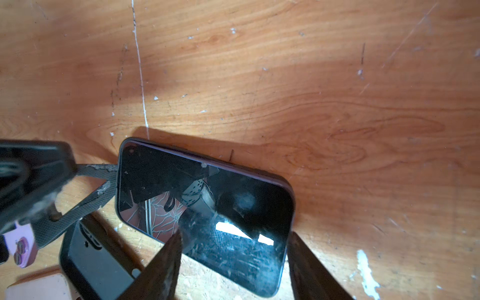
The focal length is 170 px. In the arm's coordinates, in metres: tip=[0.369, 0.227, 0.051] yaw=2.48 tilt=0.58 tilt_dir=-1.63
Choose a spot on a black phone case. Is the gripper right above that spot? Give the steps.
Black phone case: pixel (100, 270)
Spot straight below the gripper: (241, 228)
Error right in the picture ≈ -0.157 m
Error up in the picture ≈ -0.070 m
Picture right, in the arm's axes = (cos(yaw), sin(yaw)) = (cos(2.48), sin(2.48)) = (-0.789, 0.614)
Picture up, in the arm's axes = (-sin(yaw), cos(yaw)) = (-0.614, -0.789)
Move = error right × picture right + error up × picture up = -0.157 × (-0.789, 0.614) + (-0.070) × (-0.614, -0.789) = (0.167, -0.041) m
New position = tip + move = (0.369, 0.227) + (0.167, -0.041) = (0.536, 0.186) m
Length of the move = √(0.167² + (-0.041)²) = 0.172 m
Lined up (within 0.02 m)? 0.172 ≥ 0.02, so no
